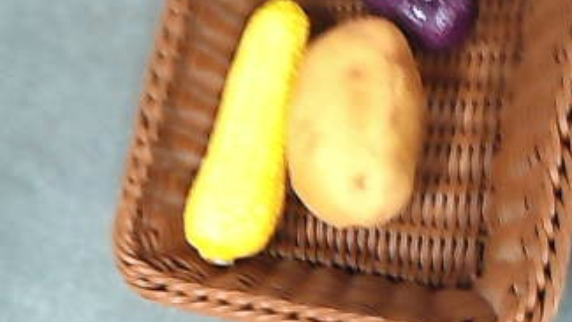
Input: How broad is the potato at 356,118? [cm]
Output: 5.7 cm.
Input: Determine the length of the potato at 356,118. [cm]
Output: 8.9 cm.
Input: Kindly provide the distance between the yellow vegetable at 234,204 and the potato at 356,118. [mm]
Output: 67 mm.
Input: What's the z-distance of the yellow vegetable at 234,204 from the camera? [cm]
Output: 35.8 cm.
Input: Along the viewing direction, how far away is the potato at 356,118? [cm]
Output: 33.2 cm.
